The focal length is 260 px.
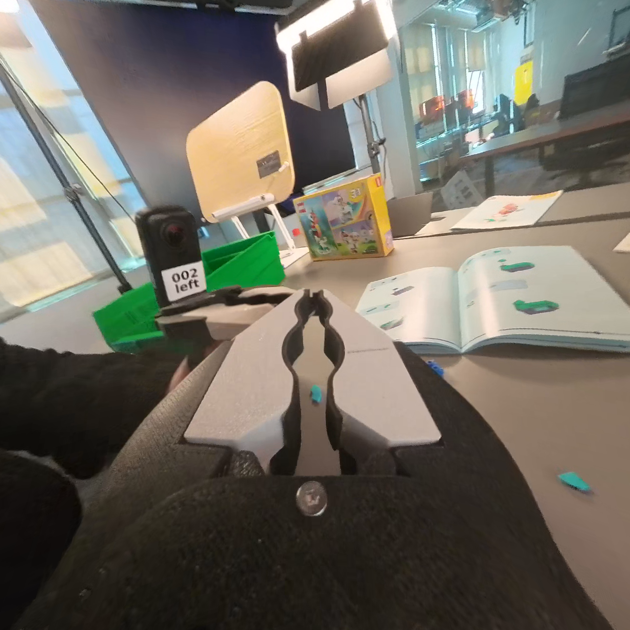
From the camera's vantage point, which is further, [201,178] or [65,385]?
[201,178]

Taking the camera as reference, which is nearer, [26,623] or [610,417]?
[26,623]

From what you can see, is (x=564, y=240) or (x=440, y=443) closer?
(x=440, y=443)

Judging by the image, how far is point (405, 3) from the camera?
12.570 ft

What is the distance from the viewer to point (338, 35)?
46.5 cm

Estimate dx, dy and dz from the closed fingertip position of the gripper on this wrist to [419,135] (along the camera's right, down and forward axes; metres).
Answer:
(1.973, -3.378, 4.837)

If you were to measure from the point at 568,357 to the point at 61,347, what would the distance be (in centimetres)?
305.9

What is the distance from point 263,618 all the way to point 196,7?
2145 mm

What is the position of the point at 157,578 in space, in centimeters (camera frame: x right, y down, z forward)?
(-2.4, 4.1, 4.1)

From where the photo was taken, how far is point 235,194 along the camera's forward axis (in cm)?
68.5

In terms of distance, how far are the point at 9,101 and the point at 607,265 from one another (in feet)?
11.04

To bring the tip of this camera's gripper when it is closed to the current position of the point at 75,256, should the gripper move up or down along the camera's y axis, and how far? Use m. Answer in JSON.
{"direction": "up", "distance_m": 0.480}

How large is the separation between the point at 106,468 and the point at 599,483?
0.41 meters

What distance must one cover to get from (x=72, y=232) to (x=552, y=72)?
6.40 m

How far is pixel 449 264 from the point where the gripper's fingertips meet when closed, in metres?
0.32

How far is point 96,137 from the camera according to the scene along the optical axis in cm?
226.7

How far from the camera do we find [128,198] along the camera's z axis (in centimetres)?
245.8

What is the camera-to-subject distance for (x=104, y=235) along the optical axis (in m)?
2.36

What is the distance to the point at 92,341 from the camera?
91.80 inches

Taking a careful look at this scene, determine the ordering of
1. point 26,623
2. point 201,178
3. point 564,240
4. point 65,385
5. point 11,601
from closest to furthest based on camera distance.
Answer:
point 26,623 < point 11,601 < point 65,385 < point 564,240 < point 201,178

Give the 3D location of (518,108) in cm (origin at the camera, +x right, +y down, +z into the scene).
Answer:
(316.2, -320.8, 410.5)

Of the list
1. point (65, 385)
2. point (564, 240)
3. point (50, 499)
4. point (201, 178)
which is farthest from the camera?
point (201, 178)

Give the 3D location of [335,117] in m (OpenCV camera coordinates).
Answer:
(0.159, -1.532, 2.048)

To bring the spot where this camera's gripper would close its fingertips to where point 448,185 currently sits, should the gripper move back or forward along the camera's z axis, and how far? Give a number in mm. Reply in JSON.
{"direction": "forward", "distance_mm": 2098}

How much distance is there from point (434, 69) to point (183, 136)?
5.95 metres

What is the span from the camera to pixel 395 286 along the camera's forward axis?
1.205 ft

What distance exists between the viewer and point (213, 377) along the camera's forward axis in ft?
0.27
